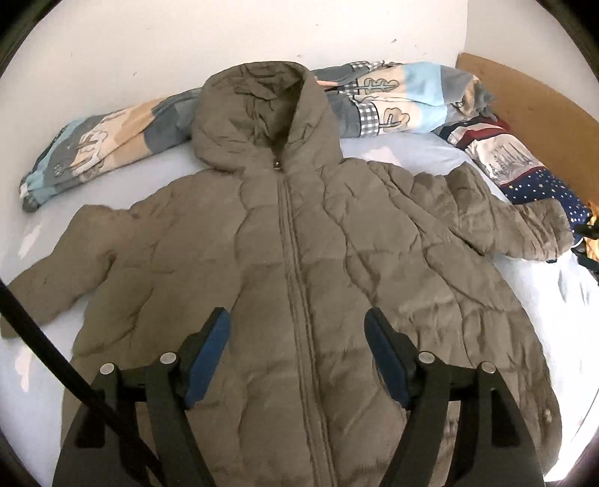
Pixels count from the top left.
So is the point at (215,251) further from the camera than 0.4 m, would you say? nope
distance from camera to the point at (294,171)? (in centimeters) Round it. 36 cm
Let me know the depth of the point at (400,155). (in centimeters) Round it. 49 cm
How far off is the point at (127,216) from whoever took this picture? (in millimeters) 275 mm
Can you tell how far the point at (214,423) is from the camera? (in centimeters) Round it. 13 cm
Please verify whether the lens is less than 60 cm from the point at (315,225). yep
